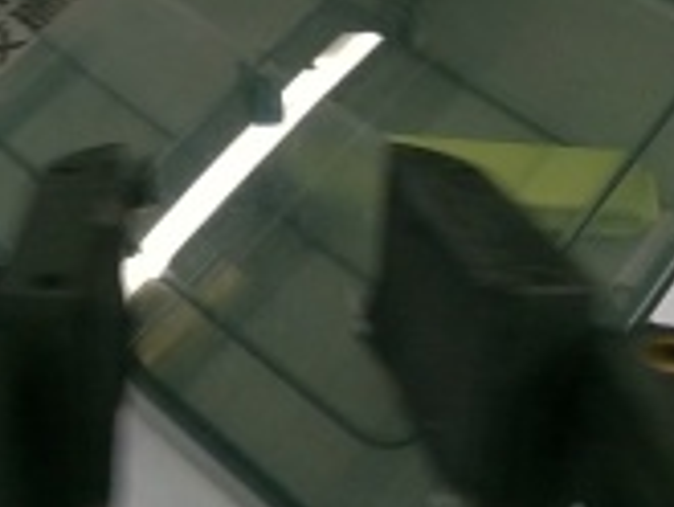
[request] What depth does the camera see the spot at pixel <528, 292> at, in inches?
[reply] approximately 3.2 inches
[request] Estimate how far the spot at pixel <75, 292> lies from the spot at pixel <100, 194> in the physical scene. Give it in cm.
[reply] approximately 2.0 centimetres
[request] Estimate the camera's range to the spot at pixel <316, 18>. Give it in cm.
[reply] approximately 14.6 centimetres
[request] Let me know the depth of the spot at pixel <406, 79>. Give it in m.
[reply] approximately 0.188 metres
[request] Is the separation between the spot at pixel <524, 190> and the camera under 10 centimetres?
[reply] no
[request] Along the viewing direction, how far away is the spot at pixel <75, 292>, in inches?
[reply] approximately 3.0 inches
